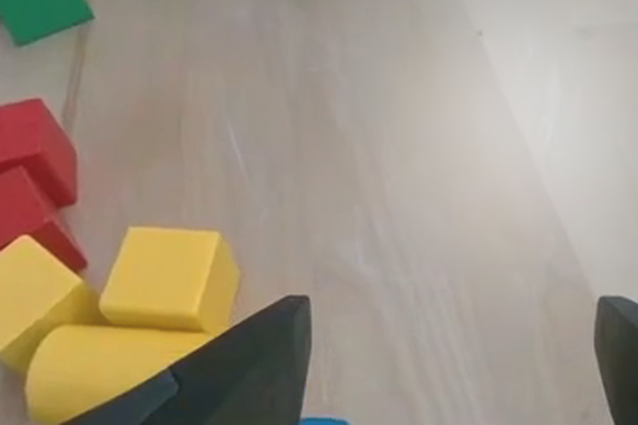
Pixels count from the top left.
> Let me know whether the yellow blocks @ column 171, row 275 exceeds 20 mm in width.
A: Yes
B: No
A: Yes
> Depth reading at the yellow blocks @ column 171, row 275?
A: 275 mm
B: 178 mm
B: 178 mm
